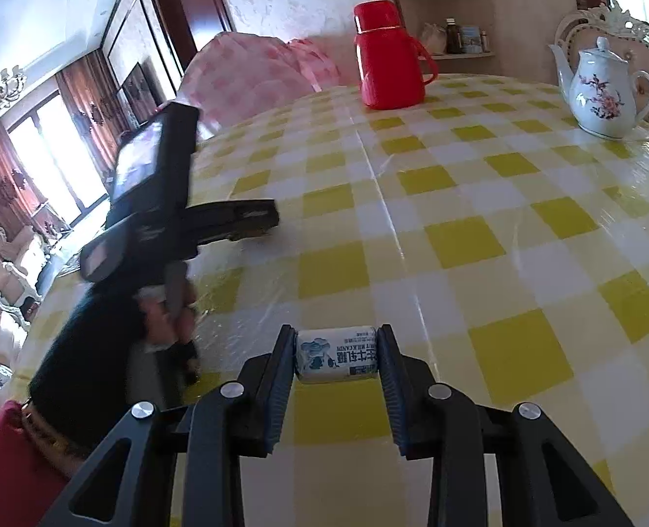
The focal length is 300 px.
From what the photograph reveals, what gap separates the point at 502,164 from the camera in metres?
0.292

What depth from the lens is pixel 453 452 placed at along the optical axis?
5.0 centimetres

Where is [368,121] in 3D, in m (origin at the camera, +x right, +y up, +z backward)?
(0.078, 0.257, -0.497)

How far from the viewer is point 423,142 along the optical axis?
37.8 centimetres

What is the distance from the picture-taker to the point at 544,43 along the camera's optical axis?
0.698m

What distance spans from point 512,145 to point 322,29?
1147mm

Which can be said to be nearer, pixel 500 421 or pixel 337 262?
pixel 500 421

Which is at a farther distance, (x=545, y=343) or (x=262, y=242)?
(x=262, y=242)

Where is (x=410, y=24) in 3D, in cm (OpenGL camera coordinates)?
(32.2, 93.4, -85.8)

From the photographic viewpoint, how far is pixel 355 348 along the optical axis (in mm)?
105

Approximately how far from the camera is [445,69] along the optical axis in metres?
0.969

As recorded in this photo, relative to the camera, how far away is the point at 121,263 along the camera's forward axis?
12.4 cm

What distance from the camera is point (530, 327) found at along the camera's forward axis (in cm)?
15.3

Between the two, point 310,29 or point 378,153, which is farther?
point 310,29

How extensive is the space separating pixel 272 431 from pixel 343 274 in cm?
17.2

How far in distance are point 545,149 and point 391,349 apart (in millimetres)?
378

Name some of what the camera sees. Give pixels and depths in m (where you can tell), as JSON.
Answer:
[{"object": "flowered teapot", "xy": [604, 92]}, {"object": "white milk candy", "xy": [337, 354], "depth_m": 0.105}]

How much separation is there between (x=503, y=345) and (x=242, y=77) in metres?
1.247
